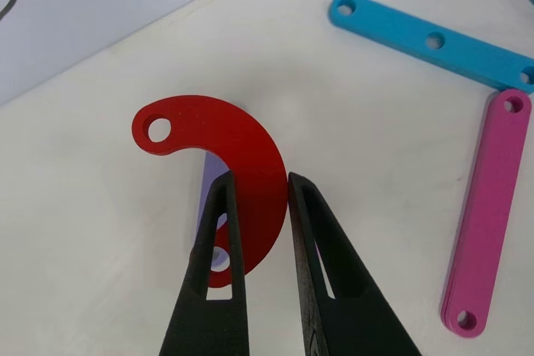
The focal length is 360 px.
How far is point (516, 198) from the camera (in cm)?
18.6
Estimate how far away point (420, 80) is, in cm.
19.9
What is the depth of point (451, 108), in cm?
19.5
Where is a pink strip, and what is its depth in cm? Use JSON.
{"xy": [479, 243], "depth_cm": 18.0}
